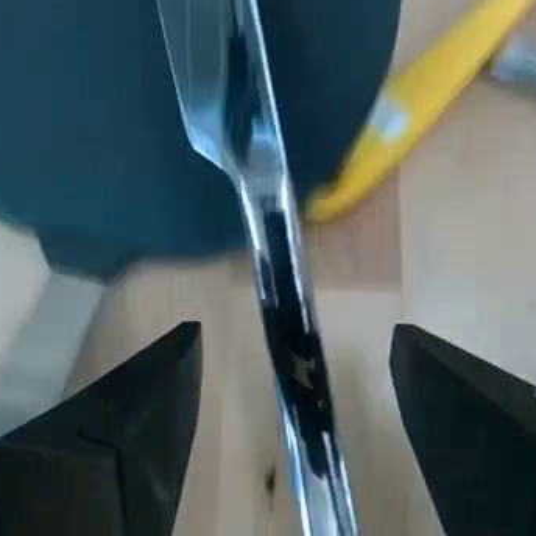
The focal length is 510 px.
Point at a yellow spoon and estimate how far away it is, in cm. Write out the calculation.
Location: (432, 81)
Edge pixels: (404, 72), (445, 108)
Apparent span = √((445 - 404)² + (108 - 72)²) = 55 px
Physical span ≈ 1.5 cm
Distance from the camera = focal length × physical span / apparent span = 510 × 1.5 / 55 = 13.9 cm
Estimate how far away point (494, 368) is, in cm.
8.2
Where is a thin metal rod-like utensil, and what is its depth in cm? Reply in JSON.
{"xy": [208, 3], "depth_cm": 9.8}
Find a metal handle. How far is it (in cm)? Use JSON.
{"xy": [321, 490], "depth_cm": 11.8}
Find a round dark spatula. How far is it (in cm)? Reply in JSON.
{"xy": [24, 58], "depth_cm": 11.6}
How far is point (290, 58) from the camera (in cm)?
11.2
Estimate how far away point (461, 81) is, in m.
0.141
